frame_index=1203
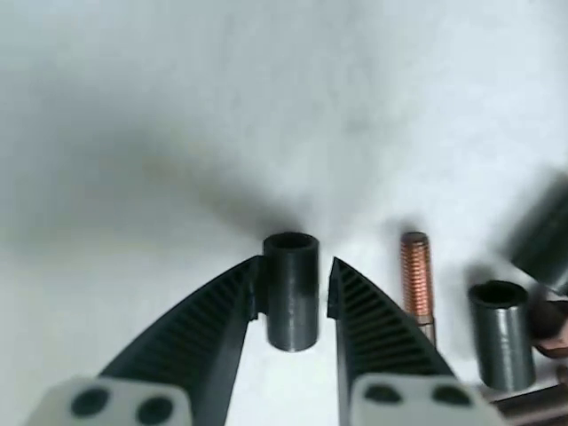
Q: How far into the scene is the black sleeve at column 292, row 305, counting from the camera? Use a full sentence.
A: Seen from the camera, the black sleeve at column 292, row 305 lies at a depth of 0.125 meters.
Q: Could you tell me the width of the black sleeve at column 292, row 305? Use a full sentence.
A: The estimated width of the black sleeve at column 292, row 305 is 0.016 meters.
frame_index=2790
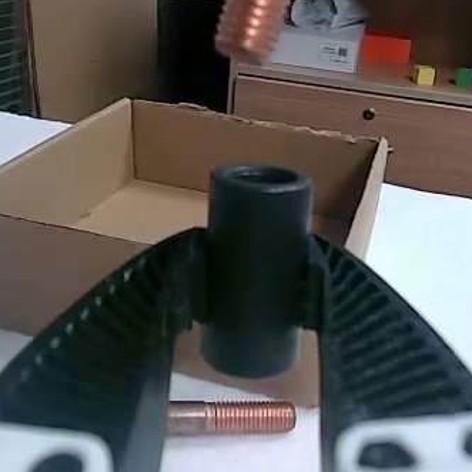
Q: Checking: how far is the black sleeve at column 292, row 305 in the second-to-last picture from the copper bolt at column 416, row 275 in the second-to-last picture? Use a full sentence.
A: The estimated distance from the copper bolt at column 416, row 275 in the second-to-last picture to the black sleeve at column 292, row 305 in the second-to-last picture is 0.044 meters.
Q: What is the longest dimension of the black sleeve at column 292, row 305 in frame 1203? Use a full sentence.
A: Taking its longest dimension, the black sleeve at column 292, row 305 in frame 1203 measures about 0.039 meters.
